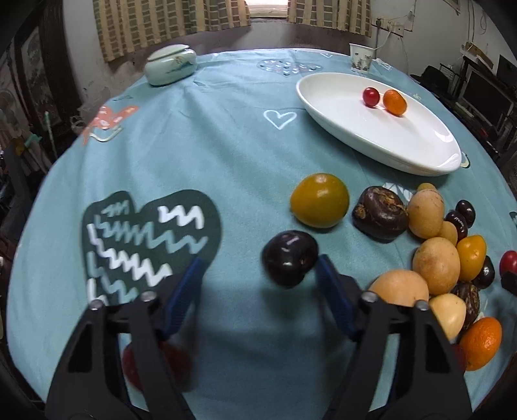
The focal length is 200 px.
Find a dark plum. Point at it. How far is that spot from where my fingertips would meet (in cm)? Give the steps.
Where the fingertips would meet: pixel (257, 256), depth ≈ 13.1 cm
Dark plum: pixel (290, 254), depth ≈ 10.7 cm
Forward = object depth - fingertip depth = 10.7 - 13.1 = -2.4 cm
Right of the fingertips ≈ 1.8 cm
Down from the fingertips ≈ -0.7 cm
Straight-line distance = sqrt(forward^2 + right^2 + down^2) = sqrt((-2.4)^2 + 1.8^2 + (-0.7)^2) = 3.1 cm
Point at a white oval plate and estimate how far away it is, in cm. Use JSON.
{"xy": [415, 143], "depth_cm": 20.1}
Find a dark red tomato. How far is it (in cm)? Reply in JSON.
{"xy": [370, 94], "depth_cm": 23.5}
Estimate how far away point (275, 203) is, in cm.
15.6
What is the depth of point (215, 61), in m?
0.436
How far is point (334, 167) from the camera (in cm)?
18.0
